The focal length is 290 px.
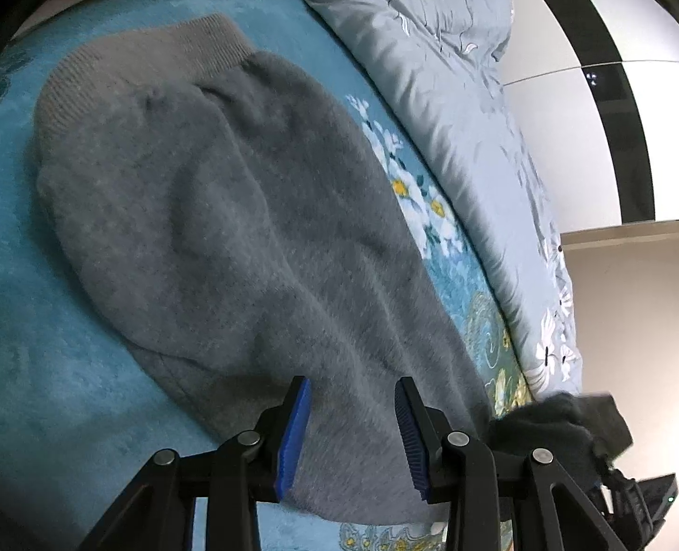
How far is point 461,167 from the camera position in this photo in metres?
0.337

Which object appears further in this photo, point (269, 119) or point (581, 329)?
point (581, 329)

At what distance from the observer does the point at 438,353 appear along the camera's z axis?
237mm

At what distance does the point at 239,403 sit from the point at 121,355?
65 millimetres

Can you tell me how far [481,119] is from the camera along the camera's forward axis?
0.467 meters

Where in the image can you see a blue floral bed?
[20,362]

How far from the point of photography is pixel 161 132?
98 millimetres

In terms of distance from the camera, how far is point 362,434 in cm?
15.8

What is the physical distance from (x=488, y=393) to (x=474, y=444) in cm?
42.7

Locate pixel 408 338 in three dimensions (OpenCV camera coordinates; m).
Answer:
(0.055, 0.049, 0.222)

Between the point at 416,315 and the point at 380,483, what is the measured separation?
5.17 inches

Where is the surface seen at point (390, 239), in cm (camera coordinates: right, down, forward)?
(3.4, -2.5, 19.4)

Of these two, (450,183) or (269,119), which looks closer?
(269,119)

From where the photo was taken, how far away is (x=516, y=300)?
430 mm

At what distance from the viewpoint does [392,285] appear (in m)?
0.209

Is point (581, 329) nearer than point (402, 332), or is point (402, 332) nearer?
point (402, 332)

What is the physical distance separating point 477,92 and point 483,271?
447 millimetres

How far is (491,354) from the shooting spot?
16.57 inches
